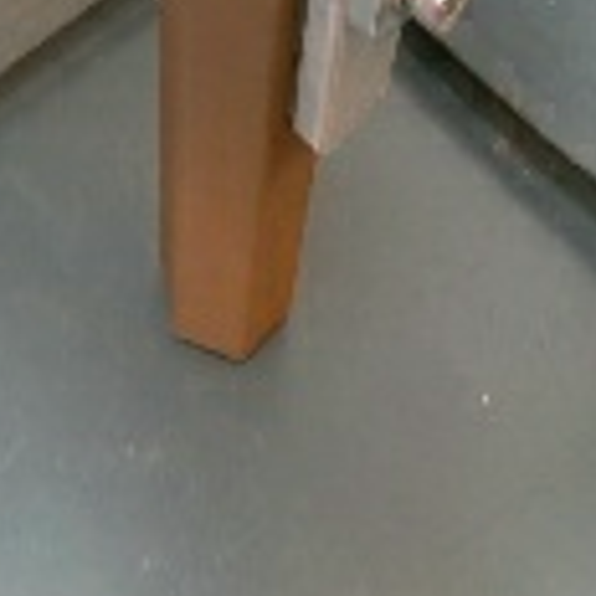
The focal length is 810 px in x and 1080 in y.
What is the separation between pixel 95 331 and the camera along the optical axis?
0.189 meters

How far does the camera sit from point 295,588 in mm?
171

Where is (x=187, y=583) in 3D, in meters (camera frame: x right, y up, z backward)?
(-0.023, -0.044, -0.168)

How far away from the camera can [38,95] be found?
0.217 metres

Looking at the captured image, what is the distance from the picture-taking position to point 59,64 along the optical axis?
22.2 cm

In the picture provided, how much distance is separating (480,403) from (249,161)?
7.5 cm

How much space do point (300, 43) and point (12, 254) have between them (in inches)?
3.70

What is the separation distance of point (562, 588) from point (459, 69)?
114mm

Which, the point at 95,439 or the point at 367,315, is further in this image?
the point at 367,315

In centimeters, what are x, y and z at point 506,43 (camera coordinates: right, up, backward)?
(5.6, 5.2, -21.9)

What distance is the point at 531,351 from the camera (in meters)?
0.202

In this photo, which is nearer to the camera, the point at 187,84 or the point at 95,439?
the point at 187,84

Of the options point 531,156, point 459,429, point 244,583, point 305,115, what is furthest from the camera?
point 531,156

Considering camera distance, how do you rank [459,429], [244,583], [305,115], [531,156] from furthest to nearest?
[531,156]
[459,429]
[244,583]
[305,115]

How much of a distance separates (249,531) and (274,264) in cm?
4.3

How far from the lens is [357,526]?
0.178m

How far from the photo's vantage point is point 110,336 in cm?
18.9

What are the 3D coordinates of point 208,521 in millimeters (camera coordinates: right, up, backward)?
(-19, -35, -174)

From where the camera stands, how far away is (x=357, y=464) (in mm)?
184

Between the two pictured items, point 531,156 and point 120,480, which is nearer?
point 120,480

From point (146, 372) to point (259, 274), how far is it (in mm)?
34

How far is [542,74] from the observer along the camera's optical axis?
21.6cm
